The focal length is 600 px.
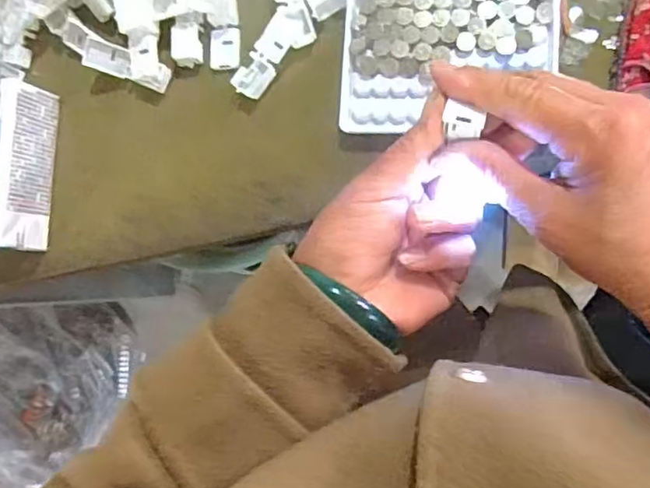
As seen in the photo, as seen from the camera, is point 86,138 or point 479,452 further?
point 86,138

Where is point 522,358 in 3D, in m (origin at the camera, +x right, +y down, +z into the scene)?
(0.125, 0.072, 0.370)

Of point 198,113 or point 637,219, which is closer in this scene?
point 637,219

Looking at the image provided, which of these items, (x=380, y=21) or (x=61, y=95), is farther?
(x=61, y=95)

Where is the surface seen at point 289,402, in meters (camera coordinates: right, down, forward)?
(-0.014, 0.069, 0.266)

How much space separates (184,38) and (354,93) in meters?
0.123

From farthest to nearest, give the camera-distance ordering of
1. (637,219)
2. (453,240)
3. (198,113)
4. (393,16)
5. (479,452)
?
(198,113), (393,16), (453,240), (637,219), (479,452)

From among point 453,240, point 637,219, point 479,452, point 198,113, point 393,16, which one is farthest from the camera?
point 198,113

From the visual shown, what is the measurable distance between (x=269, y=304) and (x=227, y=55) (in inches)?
8.27

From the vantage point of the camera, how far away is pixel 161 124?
422 millimetres

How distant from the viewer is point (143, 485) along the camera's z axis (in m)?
0.273

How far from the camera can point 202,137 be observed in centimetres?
41.3

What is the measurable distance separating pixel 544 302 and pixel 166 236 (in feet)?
0.878

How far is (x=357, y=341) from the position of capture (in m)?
0.266

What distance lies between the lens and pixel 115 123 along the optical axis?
0.428 m

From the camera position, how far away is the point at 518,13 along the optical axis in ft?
1.128

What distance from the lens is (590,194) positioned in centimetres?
23.7

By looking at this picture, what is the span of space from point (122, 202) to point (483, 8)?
268mm

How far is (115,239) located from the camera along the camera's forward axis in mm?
427

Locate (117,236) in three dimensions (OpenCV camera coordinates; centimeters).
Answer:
(-13.8, -0.5, 42.7)

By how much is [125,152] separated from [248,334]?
213 mm

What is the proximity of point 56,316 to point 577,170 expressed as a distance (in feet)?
3.351

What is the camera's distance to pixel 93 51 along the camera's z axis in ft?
1.358
